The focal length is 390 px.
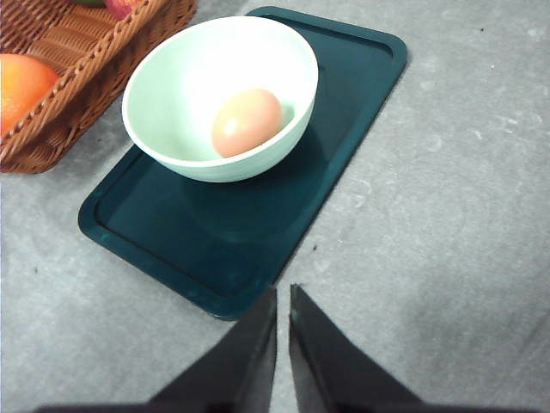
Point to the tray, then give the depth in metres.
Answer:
[233, 249], 0.264 metres

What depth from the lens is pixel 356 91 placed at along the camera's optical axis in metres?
0.313

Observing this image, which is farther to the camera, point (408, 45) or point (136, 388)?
point (408, 45)

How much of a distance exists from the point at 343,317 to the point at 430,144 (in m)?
0.141

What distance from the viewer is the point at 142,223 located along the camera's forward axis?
11.29 inches

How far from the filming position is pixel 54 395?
24.0cm

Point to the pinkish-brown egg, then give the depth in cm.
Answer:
(247, 120), 26.4 cm

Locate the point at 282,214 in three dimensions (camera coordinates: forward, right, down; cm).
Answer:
(27.1, 0.0, 0.6)

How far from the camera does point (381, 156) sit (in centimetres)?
28.6

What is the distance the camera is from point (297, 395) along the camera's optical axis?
10.3 cm

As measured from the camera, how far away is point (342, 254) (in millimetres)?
256

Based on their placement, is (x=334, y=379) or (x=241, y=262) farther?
(x=241, y=262)

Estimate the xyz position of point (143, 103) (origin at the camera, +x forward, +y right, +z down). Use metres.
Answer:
(0.274, -0.097, -0.071)

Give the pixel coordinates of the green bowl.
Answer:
(181,95)

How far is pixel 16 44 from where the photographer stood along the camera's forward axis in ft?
1.287

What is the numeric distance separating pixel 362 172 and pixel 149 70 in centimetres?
16.9

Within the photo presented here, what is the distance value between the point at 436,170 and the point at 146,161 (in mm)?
222

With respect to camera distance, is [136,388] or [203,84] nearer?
[136,388]

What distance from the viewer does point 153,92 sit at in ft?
0.926

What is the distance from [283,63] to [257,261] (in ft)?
0.477
